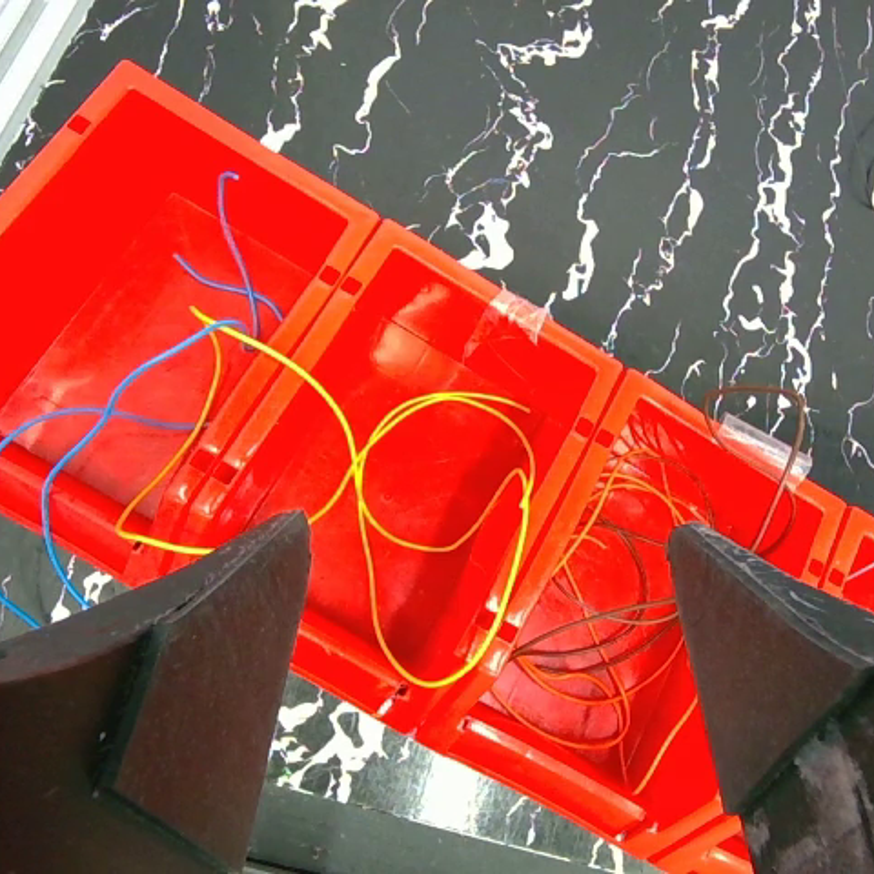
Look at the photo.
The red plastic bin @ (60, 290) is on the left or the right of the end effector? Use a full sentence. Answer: With respect to the fingers, the red plastic bin @ (60, 290) is located on the left.
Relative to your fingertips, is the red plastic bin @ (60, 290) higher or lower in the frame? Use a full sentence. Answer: In the frame, the red plastic bin @ (60, 290) appears higher than the fingertips.
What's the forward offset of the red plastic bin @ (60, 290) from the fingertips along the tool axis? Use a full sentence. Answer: Ignoring sideways offset, the red plastic bin @ (60, 290) is ahead of the fingertips along the approach axis by 170 millimetres.
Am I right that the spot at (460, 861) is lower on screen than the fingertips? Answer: Yes.
